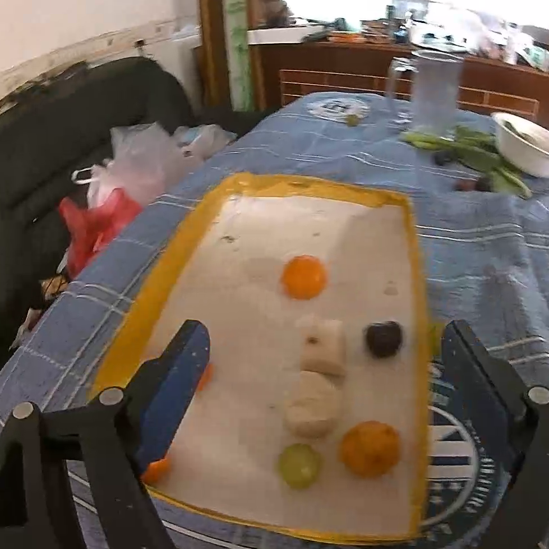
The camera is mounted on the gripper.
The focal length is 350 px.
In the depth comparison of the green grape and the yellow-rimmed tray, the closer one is the green grape.
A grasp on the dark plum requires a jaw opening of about 3 cm.
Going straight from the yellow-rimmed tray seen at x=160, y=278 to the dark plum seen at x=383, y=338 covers 17 cm.
